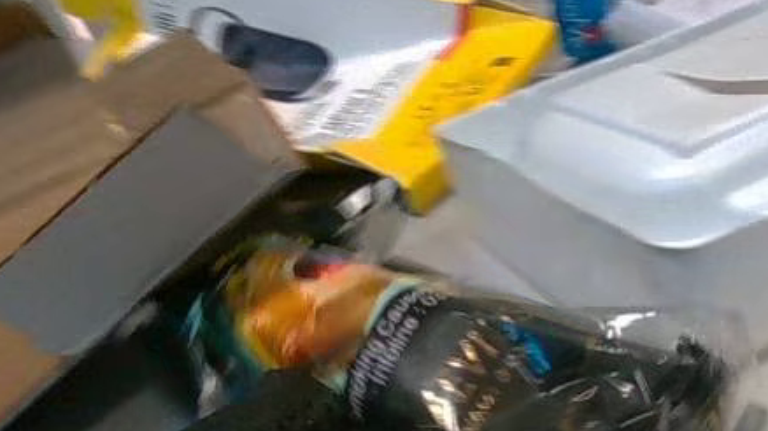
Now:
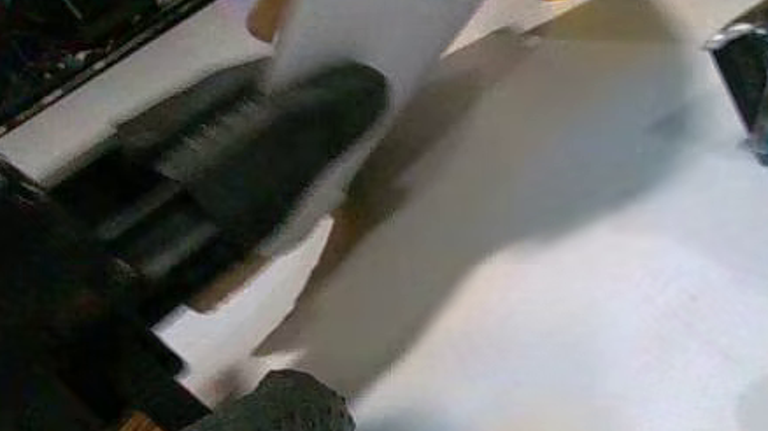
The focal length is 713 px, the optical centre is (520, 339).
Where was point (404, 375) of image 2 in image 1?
out of view
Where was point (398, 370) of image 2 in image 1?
out of view
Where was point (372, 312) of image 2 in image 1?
out of view
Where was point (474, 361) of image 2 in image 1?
out of view
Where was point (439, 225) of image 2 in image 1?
out of view
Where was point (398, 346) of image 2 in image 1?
out of view
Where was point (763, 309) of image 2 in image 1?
out of view
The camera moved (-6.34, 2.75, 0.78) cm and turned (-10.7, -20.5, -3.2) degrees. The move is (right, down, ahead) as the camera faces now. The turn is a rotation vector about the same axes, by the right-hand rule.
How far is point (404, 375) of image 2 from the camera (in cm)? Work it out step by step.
In image 1: out of view, so can't triangulate
Depth: about 16.8 cm
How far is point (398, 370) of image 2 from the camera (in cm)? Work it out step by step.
In image 1: out of view, so can't triangulate
Depth: about 17.0 cm
